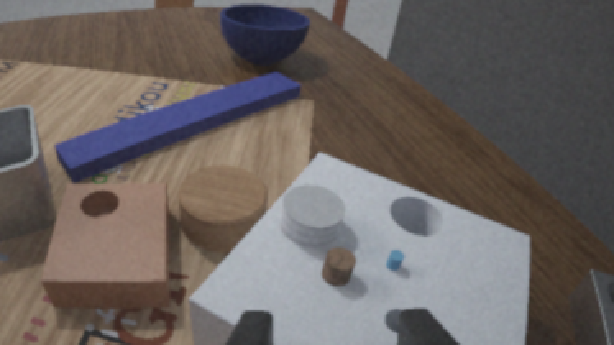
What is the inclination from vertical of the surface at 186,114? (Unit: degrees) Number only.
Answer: 89
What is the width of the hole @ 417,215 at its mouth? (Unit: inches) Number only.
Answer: 1.0
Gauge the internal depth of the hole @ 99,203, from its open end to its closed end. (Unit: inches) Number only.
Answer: 0.5
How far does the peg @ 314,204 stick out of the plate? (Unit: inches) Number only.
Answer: 0.5
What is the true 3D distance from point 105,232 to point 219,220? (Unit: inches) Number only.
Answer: 2.2
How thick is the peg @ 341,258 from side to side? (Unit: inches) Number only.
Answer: 0.4
